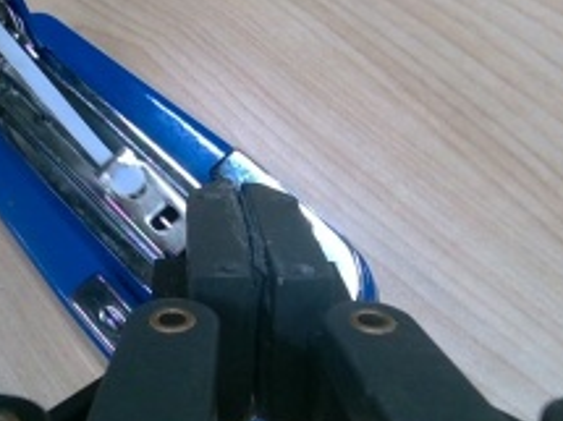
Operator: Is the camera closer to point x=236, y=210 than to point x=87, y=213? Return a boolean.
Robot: true
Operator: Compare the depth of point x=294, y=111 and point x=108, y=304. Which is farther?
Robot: point x=294, y=111
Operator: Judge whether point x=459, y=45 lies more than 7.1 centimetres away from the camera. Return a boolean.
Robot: true
